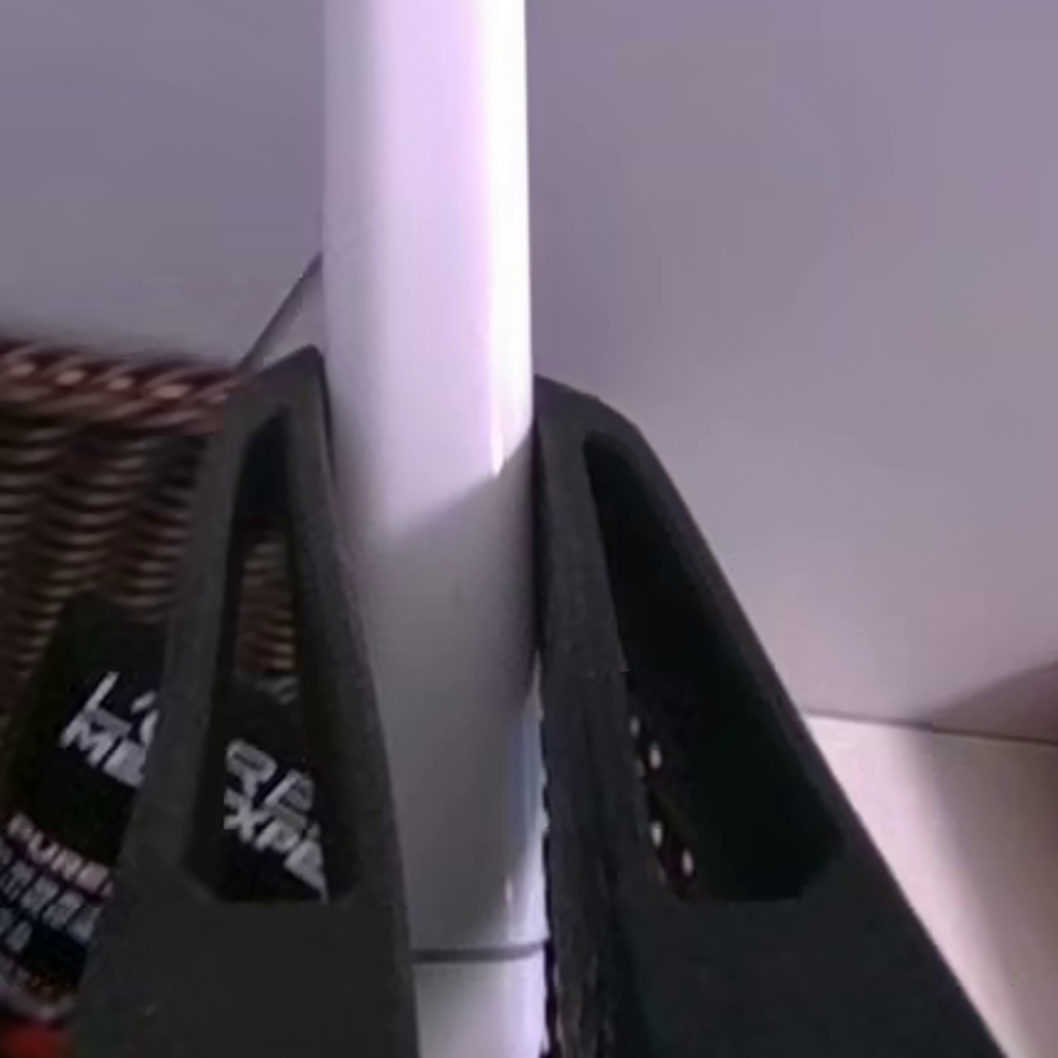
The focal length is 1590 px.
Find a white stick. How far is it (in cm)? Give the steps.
Pixel: (429, 168)
Edges: (326, 261), (527, 257)
Size in pixels = sqrt((527 - 326)^2 + (261 - 257)^2) = 201 px
True size ≈ 1.6 cm
Depth = focal length * true size / size in pixels = 1590 * 1.6 / 201 = 12.7 cm
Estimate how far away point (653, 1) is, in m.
0.275
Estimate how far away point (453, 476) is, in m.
0.120
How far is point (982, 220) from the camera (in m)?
0.330
